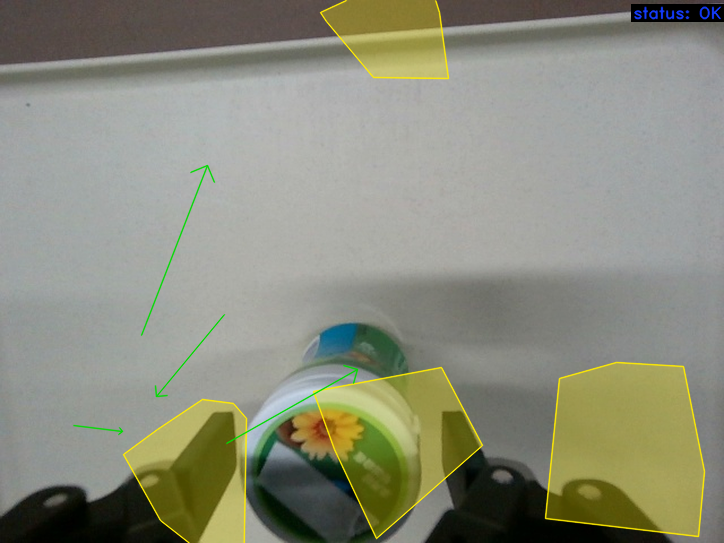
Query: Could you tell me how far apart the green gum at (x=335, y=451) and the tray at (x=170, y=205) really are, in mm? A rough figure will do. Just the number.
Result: 144
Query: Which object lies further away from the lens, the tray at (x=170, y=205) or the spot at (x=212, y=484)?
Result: tray at (x=170, y=205)
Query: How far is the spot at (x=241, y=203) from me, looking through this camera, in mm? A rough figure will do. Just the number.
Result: 204
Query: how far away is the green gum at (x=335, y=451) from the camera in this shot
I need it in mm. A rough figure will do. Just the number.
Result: 123
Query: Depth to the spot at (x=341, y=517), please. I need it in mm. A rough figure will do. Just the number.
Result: 125
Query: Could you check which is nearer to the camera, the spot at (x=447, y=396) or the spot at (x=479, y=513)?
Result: spot at (x=479, y=513)
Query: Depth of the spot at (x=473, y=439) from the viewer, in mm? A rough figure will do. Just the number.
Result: 120
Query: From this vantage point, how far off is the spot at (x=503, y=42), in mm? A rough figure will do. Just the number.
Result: 189
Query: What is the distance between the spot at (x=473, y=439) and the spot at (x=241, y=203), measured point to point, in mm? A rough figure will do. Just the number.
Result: 145
